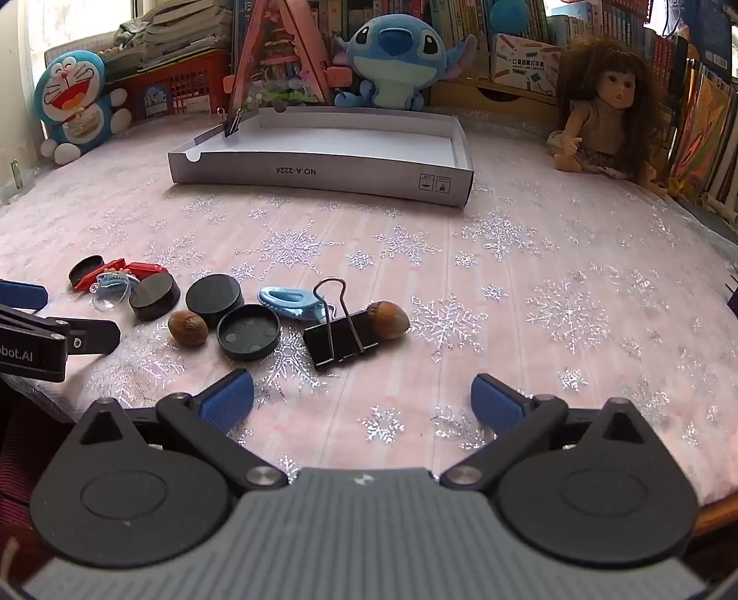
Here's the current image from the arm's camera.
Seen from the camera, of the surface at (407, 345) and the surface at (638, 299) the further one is the surface at (638, 299).
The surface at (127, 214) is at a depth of 27 cm.
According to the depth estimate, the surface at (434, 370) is 16 cm from the camera.
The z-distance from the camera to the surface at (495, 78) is 48 cm.
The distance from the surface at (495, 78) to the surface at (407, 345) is 54 cm.
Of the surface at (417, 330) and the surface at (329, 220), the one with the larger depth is the surface at (329, 220).
